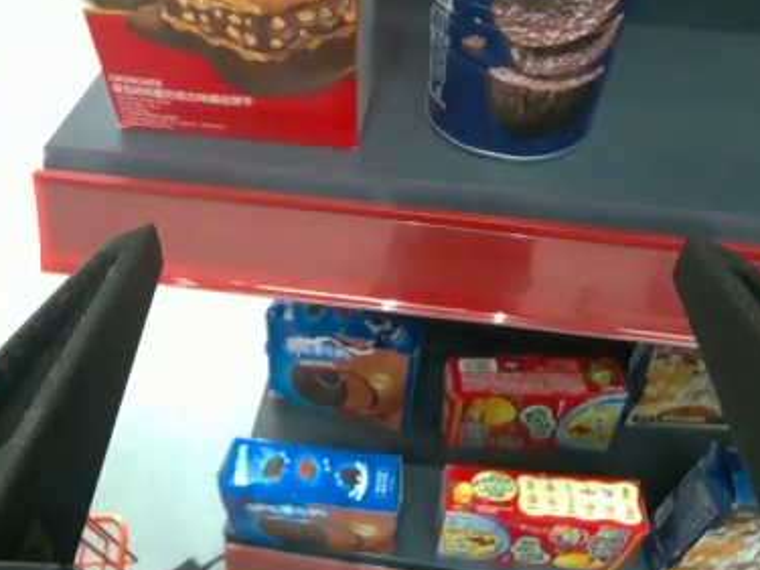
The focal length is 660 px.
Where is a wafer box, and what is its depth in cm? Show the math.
Location: (228, 3)
Opposite edges: (92, 33), (369, 33)
Apparent size = 369 - 92 = 277 px
True size ≈ 9.5 cm
Depth = focal length · true size / apparent size = 660 · 9.5 / 277 = 22.6 cm
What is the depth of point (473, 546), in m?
0.503
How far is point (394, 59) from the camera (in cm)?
28.3
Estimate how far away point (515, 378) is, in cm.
54.2
